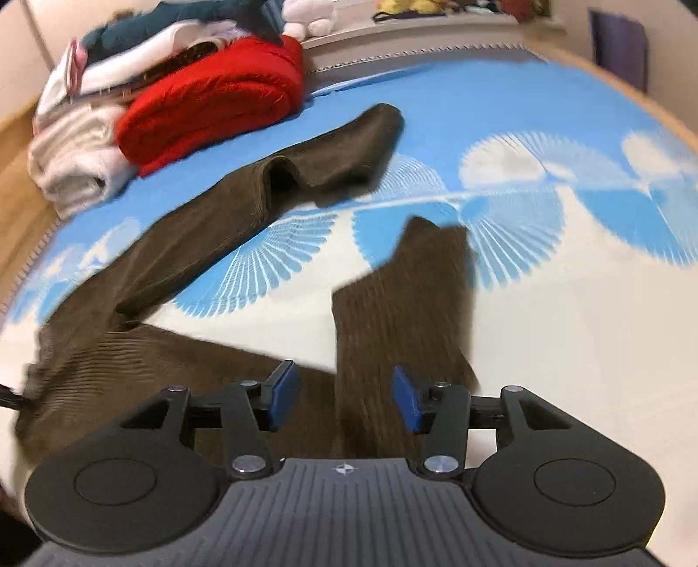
What's the z-distance of the point at <310, 282> from the camera? Answer in a sentence.
Along the camera's viewing axis, the point at <310, 282> is 36 centimetres out.
What's the z-distance of the pants seen at <209, 227> from the camera? Answer in a sentence.
Along the camera's viewing axis, the pants seen at <209, 227> is 48 centimetres out.
What's the z-distance of the red blanket seen at <209, 100> from the camera? Answer in a sentence.
Along the camera's viewing axis, the red blanket seen at <209, 100> is 71 centimetres out.
What's the z-distance of the point at <110, 285> from the camera? Answer in a sentence.
Along the camera's viewing axis, the point at <110, 285> is 49 centimetres out.
What's the z-distance of the point at <203, 287> from the camera? Answer in a sentence.
Along the camera's viewing axis, the point at <203, 287> is 42 centimetres out.
What's the z-distance of the point at <470, 357> from the camera? Answer in a sentence.
Along the camera's viewing axis, the point at <470, 357> is 25 centimetres out.
